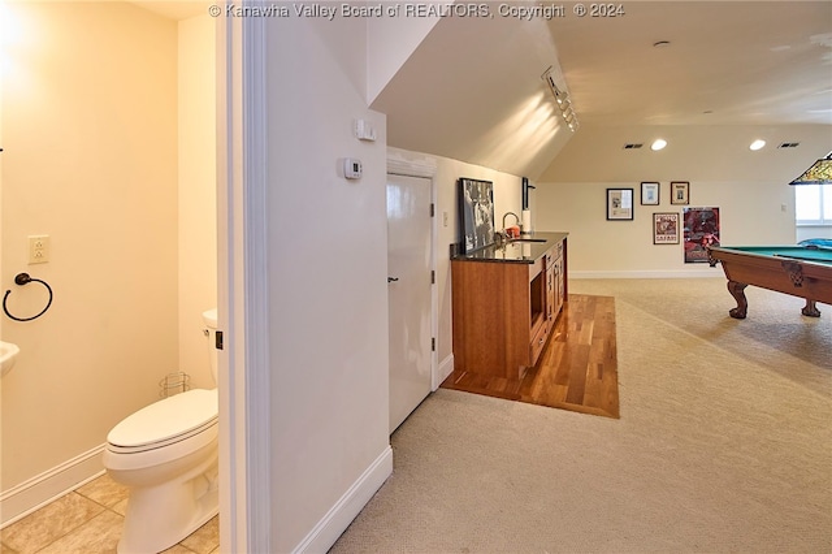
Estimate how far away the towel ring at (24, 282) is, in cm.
191.7
